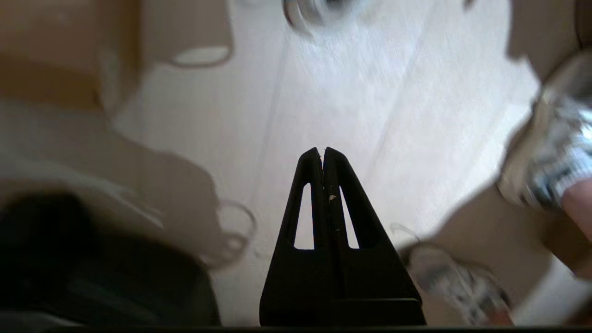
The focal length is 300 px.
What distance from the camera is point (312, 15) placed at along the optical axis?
0.427 meters

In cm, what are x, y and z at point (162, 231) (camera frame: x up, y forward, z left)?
(-12.5, 59.3, 26.9)

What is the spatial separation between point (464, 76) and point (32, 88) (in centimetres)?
67.5

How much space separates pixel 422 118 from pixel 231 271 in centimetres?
50.9

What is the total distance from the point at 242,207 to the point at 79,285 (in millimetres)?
285

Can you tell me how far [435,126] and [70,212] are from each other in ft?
2.131

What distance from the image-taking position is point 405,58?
18.71 inches

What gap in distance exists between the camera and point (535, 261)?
763 millimetres

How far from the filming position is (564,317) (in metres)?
0.921

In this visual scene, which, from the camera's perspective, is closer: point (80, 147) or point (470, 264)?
point (80, 147)

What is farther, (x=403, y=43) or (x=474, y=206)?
(x=474, y=206)

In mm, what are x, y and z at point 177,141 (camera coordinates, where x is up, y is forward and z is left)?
(46, 504, 203)

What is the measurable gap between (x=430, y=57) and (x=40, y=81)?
591 mm

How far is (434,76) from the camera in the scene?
0.496 m

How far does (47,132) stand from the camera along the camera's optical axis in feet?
1.546

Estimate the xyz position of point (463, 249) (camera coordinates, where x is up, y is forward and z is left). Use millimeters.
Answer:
(-197, 721, -400)

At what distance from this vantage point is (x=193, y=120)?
1.605 feet

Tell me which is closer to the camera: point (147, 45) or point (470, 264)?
point (147, 45)

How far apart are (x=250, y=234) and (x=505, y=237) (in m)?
0.604

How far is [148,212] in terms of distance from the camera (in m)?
0.568

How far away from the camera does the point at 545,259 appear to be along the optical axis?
0.761 metres
